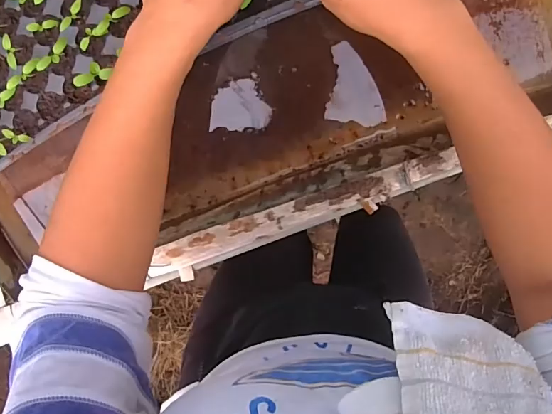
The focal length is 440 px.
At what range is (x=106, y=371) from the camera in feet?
0.756

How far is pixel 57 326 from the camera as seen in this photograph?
236 millimetres

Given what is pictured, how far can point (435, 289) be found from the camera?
143.8 cm

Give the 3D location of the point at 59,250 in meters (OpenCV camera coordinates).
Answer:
(-0.140, 0.026, 0.259)

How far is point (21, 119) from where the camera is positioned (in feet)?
1.279

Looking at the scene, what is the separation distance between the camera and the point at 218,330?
50.7 cm

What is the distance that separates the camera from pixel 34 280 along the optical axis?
10.14 inches

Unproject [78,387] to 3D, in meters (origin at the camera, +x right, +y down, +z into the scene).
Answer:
(-0.109, 0.097, 0.209)

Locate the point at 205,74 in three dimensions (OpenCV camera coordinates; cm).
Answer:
(-6.6, -12.7, 40.0)

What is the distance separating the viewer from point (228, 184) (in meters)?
0.442

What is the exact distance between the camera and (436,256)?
135.1cm

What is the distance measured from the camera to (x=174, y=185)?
446 millimetres
